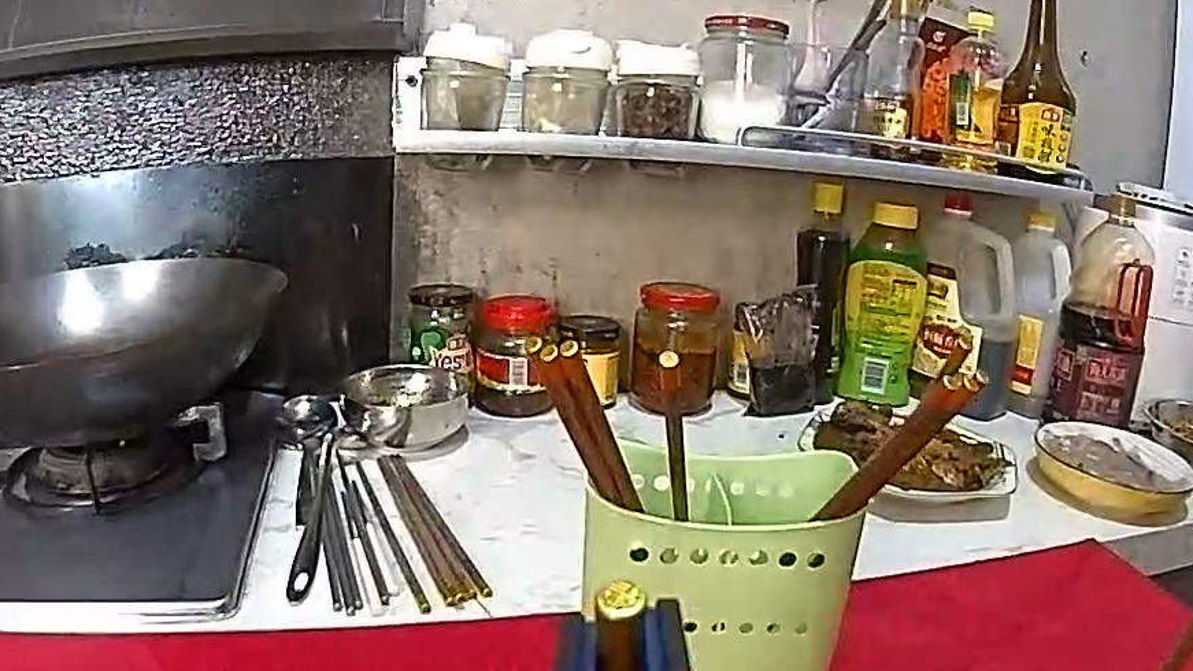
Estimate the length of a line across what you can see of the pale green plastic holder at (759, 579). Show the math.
True size ≈ 13.2 cm
Opposite edges: (582, 582), (846, 593)
Size in pixels = √((846 − 582)² + (593 − 582)²) = 264 px
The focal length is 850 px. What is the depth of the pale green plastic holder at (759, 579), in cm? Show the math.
Distance from the camera = focal length × true size / size in pixels = 850 × 13.2 / 264 = 42.5 cm
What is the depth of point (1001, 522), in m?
0.698
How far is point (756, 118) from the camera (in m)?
0.778
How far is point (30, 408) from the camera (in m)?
0.486
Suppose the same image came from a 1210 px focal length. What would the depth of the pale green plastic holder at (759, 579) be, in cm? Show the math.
Distance from the camera = focal length × true size / size in pixels = 1210 × 13.2 / 264 = 60.5 cm
